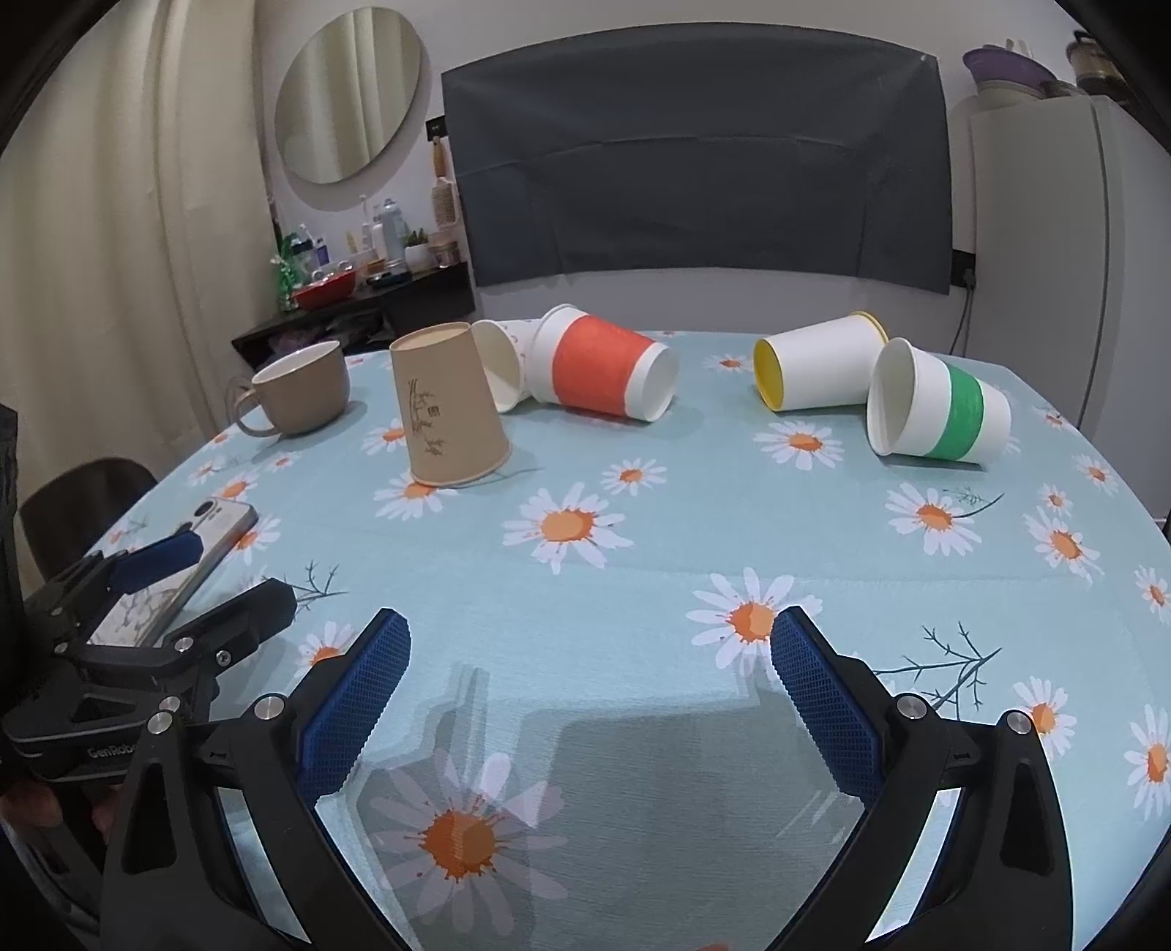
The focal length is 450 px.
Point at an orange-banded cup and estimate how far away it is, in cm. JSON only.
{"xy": [587, 361], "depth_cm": 28.7}
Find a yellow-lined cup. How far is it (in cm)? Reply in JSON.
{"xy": [823, 364], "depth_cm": 26.4}
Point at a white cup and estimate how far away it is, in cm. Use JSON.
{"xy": [929, 407], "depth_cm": 19.5}
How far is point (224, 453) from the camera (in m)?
0.375
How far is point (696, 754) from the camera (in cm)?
12.1
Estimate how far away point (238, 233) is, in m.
0.858
